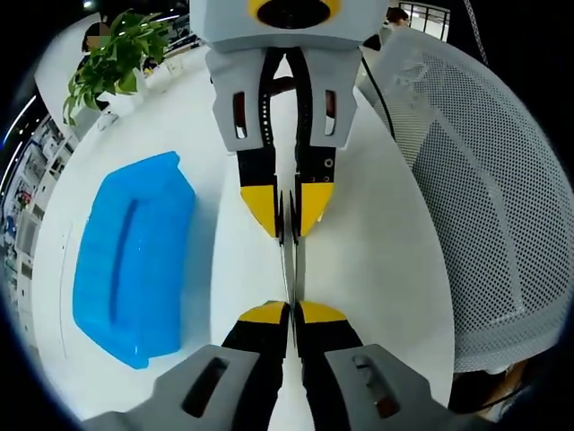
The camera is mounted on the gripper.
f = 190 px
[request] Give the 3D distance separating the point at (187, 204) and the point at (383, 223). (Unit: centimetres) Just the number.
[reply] 17.5
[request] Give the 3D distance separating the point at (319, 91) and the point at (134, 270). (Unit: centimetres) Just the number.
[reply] 21.6
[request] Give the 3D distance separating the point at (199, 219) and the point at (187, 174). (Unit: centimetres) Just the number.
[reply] 6.7
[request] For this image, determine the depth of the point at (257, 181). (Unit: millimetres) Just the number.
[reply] 111
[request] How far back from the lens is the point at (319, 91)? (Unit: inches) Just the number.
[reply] 3.4
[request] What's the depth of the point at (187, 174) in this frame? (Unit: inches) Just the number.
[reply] 7.4
